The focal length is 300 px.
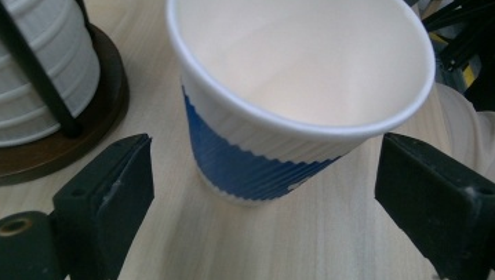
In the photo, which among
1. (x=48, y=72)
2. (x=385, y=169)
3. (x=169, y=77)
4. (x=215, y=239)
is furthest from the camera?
(x=169, y=77)

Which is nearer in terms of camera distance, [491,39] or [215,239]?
[215,239]

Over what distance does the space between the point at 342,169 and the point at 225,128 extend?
0.111m

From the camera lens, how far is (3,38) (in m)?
0.084

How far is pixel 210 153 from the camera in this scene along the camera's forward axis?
0.336ft

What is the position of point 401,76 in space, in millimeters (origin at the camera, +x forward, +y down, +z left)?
(88, -18, -45)

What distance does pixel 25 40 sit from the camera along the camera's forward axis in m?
0.091

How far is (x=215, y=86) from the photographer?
6.2 cm

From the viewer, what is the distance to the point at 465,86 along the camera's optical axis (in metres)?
1.253

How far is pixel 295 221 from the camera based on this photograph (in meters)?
0.151

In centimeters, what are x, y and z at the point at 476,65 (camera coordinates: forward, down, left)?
(128.7, -31.7, -97.0)

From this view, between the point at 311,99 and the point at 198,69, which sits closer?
the point at 198,69

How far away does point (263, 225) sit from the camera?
0.147 m

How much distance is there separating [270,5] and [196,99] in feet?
0.160

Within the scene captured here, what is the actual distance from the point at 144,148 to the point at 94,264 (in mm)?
34

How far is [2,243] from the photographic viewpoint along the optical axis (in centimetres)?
5.0

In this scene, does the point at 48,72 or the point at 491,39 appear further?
the point at 491,39

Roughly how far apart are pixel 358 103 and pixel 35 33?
11.4 centimetres

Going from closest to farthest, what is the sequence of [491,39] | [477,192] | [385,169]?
[477,192], [385,169], [491,39]

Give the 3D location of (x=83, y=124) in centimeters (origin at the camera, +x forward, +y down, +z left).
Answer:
(14.1, -0.7, 8.0)

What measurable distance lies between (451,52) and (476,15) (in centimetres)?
16.3

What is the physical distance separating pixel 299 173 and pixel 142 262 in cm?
8.2

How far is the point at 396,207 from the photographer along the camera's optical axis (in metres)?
0.085
